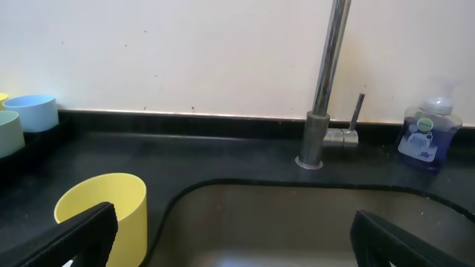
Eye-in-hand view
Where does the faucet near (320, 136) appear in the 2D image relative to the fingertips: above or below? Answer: In the 2D image, the faucet near (320, 136) is above the fingertips.
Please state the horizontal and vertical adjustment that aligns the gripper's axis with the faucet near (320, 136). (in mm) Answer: Go 132 mm right and 114 mm down.
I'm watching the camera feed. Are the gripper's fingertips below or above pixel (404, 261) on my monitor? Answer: In the photo, the gripper's fingertips are above pixel (404, 261).
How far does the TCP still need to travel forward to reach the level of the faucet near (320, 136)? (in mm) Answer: Roughly 275 mm.
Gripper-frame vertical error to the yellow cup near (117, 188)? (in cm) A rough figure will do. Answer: Move 10 cm down.
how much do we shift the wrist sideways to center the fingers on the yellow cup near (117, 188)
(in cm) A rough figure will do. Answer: That's 13 cm left.
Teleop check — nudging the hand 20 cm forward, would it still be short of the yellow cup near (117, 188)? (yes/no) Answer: no
